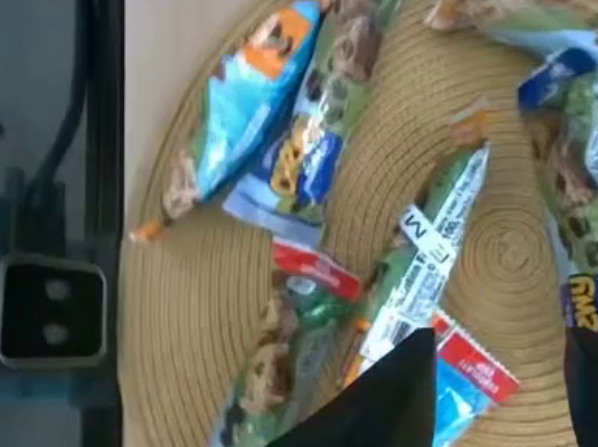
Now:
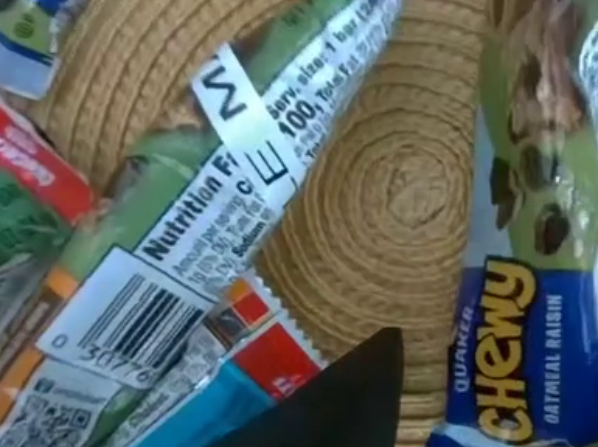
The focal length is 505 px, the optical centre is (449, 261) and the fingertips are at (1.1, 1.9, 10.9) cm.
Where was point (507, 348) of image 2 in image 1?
[591, 318]
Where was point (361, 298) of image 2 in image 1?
[494, 314]
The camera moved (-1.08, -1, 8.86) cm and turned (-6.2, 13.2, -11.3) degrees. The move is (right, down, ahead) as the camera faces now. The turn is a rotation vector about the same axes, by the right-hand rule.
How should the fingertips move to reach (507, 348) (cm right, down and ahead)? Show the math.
In image 1: (591, 318)
Lens distortion: small
Without the rotation = (591, 318) rotated by (6.2, -13.2, 11.3) degrees = (463, 277)
Shift in y = 277 − 348 = -71 px
Pixels from centre = 277 − 261 = 16 px
Depth = (focal length × move down − pixels from centre × move ahead) ÷ shift = (505 × (-1) − 16 × 8.86) ÷ (-71) = (-505 − 141.76) ÷ (-71) = -646.76 ÷ (-71) = 9.1 cm
Right of the camera = (x − centre x) × depth ÷ focal length = (507 − 449) × 9.1 ÷ 505 = 1.0 cm
Down from the camera = (y − centre y) × depth ÷ focal length = (348 − 261) × 9.1 ÷ 505 = 1.6 cm
From the fingertips = (right, down, depth) − fingertips = (1.0, 1.6, 9.1) − (1.1, 1.9, 10.9) = (-0.1, -0.3, -1.8) cm
Between the fingers? yes
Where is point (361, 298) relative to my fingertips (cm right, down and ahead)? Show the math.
In image 1: (494, 314)
Lens distortion: small
Without the rotation = (494, 314) rotated by (6.2, -13.2, 11.3) degrees = (372, 256)
Shift in y = 256 − 298 = -42 px
Pixels from centre = 256 − 261 = -5 px
Depth = (focal length × move down − pixels from centre × move ahead) ÷ shift = (505 × (-1) − (-5) × 8.86) ÷ (-42) = (-505 − (-44.3)) ÷ (-42) = -460.7 ÷ (-42) = 11.0 cm
Right of the camera = (x − centre x) × depth ÷ focal length = (361 − 449) × 11.0 ÷ 505 = -1.9 cm
Down from the camera = (y − centre y) × depth ÷ focal length = (298 − 261) × 11.0 ÷ 505 = 0.8 cm
From the fingertips = (right, down, depth) − fingertips = (-1.9, 0.8, 11.0) − (1.1, 1.9, 10.9) = (-3.0, -1.1, 0.1) cm
Between the fingers? maybe
